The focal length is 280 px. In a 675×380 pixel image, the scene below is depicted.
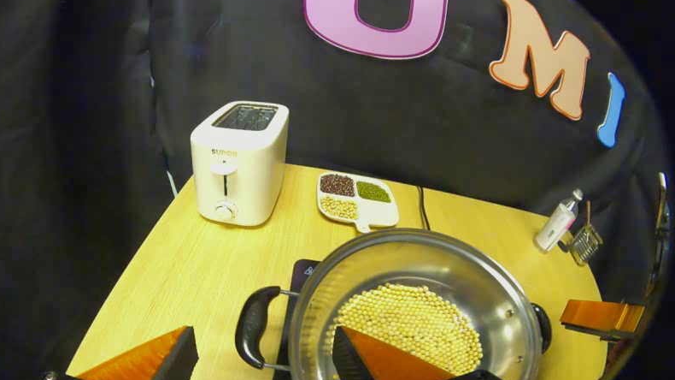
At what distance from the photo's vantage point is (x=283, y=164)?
0.487m

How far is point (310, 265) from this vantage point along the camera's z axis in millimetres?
302

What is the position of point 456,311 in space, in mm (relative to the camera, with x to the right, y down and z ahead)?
(154, 154, 278)

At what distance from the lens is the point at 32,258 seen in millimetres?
218

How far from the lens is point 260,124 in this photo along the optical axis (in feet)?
1.302

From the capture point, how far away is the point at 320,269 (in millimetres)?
210

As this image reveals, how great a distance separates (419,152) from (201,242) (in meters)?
0.484

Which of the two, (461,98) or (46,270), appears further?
(461,98)

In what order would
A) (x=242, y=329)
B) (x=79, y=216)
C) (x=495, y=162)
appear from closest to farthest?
(x=242, y=329), (x=79, y=216), (x=495, y=162)

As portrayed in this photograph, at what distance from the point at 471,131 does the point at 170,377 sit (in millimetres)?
648

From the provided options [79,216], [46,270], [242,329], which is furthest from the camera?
[79,216]

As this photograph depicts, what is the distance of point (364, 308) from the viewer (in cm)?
25.7

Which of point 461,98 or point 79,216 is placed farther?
point 461,98

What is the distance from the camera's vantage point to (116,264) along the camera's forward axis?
1.515ft

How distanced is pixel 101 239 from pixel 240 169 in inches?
15.76

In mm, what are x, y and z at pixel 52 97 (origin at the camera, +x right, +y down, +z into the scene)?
(-420, -196, 225)

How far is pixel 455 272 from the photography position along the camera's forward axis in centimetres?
29.0

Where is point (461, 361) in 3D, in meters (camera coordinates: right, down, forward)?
(0.155, 0.199, 0.223)

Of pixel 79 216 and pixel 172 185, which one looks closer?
pixel 79 216

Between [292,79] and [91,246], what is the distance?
0.576m

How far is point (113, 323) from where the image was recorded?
197 millimetres

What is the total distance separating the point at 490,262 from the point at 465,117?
0.379 metres

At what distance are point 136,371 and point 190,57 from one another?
58.8cm
